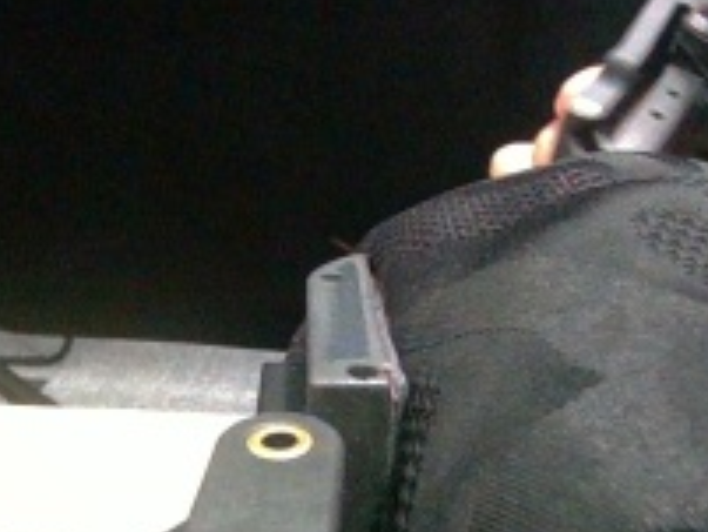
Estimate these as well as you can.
Estimate the camera's range to the spot at pixel (283, 22). (Unit: meters)
Approximately 1.20 m.

please estimate depth for the spot at pixel (322, 139)
(Unit: meters)
1.28 m, roughly.

distance from camera to the spot at pixel (110, 181)? (Unit: meters)
The depth is 1.37 m.

Which has the larger distance to the camera, the spot at pixel (551, 54) or the spot at pixel (47, 188)?
That's the spot at pixel (47, 188).

I need the actual distance from the spot at pixel (551, 54) to the spot at pixel (283, 22), not the on-screen one. (Unit: meters)
Close to 0.41 m.

Say the depth of the spot at pixel (82, 8). (Unit: meters)
1.23 m, roughly.

distance from the spot at pixel (125, 89) to the spot at pixel (82, 8)? (Unit: meters)
They're about 0.14 m apart.

